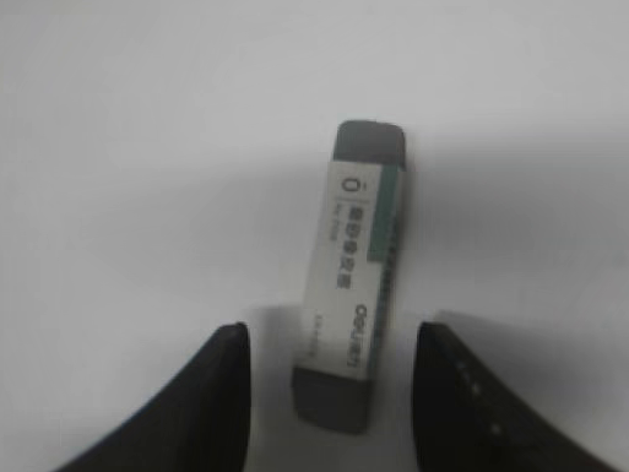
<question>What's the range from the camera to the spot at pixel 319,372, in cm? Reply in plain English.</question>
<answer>The camera is separated from the spot at pixel 319,372 by 12.2 cm.</answer>
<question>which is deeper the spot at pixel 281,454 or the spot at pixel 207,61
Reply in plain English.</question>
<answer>Comparing how far the spot at pixel 281,454 and the spot at pixel 207,61 are from the camera, the farther is the spot at pixel 207,61.</answer>
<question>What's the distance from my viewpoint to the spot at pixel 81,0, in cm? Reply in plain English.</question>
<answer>The spot at pixel 81,0 lies at roughly 16.9 cm from the camera.</answer>
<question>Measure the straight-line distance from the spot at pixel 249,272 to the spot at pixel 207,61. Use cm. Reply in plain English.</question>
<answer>The spot at pixel 249,272 and the spot at pixel 207,61 are 5.6 cm apart.</answer>
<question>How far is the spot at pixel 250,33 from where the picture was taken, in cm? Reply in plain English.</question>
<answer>Seen from the camera, the spot at pixel 250,33 lies at a depth of 15.1 cm.</answer>
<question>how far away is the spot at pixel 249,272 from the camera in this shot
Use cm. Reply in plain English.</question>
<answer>From the look of it, the spot at pixel 249,272 is 14.0 cm from the camera.</answer>
